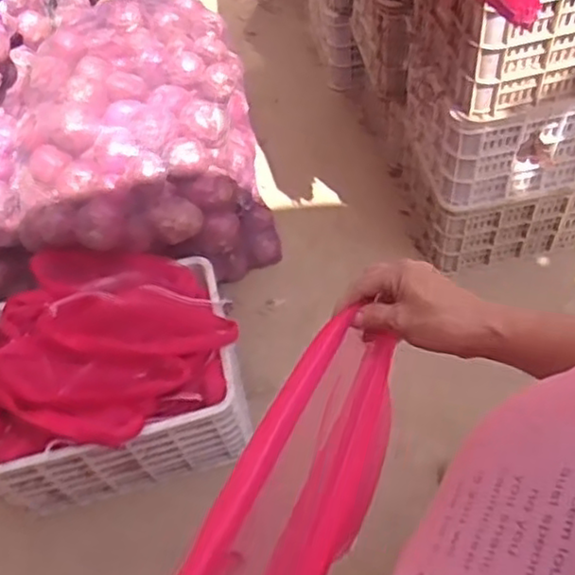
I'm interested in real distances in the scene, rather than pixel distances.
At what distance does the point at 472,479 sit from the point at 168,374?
1.002 meters

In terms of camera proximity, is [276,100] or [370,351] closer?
[370,351]

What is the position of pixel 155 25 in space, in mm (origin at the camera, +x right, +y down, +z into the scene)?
(-293, -581, 1482)

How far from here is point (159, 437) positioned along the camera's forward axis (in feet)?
4.381

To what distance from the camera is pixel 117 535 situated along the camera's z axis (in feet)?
4.815

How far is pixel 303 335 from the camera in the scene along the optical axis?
1.695 metres

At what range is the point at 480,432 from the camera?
38.0 centimetres

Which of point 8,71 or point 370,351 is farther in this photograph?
point 8,71

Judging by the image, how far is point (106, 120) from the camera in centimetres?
140.4

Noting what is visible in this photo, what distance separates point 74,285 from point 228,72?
55.6 centimetres

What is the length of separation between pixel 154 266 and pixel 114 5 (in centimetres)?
58.3

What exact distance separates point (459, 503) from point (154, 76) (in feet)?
4.084

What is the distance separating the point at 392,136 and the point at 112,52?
714mm

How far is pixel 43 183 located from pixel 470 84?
88.3cm

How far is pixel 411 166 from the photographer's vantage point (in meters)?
1.643

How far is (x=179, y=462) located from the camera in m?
1.450

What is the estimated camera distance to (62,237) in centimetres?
139.6

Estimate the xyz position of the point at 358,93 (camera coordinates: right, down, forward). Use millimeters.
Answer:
(206, -562, 1936)

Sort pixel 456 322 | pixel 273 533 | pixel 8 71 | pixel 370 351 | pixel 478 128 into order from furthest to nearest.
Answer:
pixel 8 71 > pixel 273 533 > pixel 478 128 > pixel 370 351 > pixel 456 322

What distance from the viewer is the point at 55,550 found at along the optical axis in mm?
1459

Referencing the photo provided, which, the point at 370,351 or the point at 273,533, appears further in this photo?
the point at 273,533

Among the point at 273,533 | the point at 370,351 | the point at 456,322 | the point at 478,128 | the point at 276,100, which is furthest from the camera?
the point at 276,100

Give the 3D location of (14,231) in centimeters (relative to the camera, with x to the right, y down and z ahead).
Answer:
(-59.8, -12.8, 154.1)
